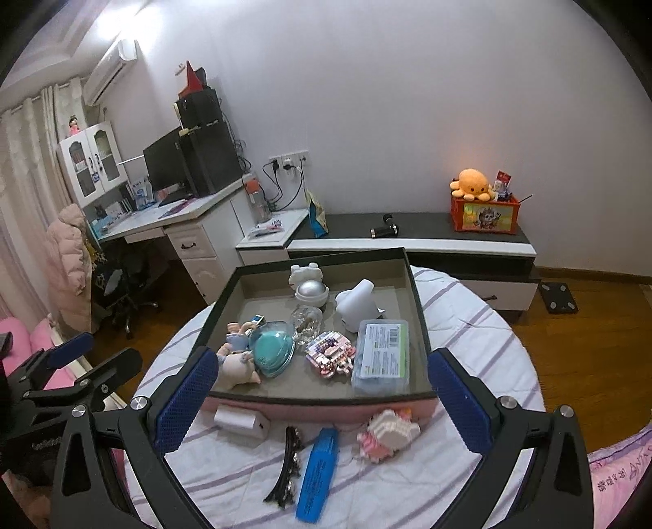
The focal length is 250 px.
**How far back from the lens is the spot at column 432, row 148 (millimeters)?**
Approximately 1009 millimeters

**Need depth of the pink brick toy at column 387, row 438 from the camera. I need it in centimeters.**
Approximately 17.9 centimeters

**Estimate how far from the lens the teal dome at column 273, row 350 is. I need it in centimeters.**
Approximately 29.0 centimeters

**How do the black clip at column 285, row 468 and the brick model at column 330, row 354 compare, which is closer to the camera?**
The black clip

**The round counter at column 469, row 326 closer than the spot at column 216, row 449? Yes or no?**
No

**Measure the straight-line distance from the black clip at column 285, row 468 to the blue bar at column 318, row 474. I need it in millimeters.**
Approximately 35 millimeters

